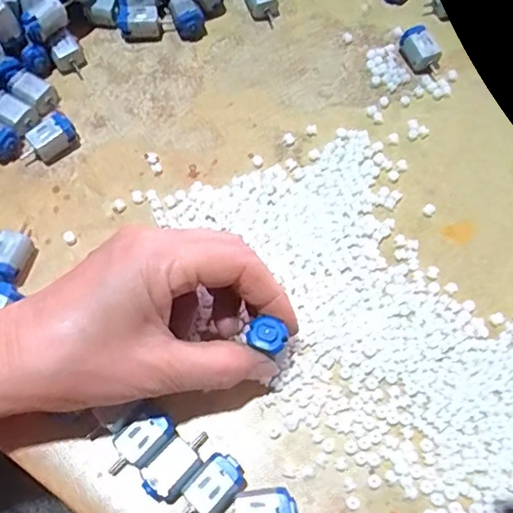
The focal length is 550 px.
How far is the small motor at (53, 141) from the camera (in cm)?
33.4
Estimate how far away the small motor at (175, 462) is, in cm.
26.1
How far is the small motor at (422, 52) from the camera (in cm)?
36.7
